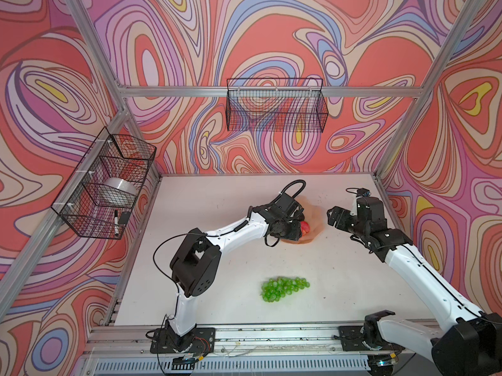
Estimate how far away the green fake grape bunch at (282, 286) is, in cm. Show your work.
Edge pixels: (262, 295), (301, 277)
Physical span: about 15.7 cm
Apparent span = sqrt((301 - 262)^2 + (295 - 277)^2) = 43 px
Focal length: about 230 px
Distance = focal length * physical span / apparent span = 230 * 15.7 / 43 = 84.0 cm
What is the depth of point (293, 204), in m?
0.72
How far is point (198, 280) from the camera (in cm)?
48.6
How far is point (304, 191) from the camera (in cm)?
78.4
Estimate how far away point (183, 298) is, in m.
0.54
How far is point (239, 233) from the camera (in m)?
0.56
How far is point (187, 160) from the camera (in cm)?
120.4
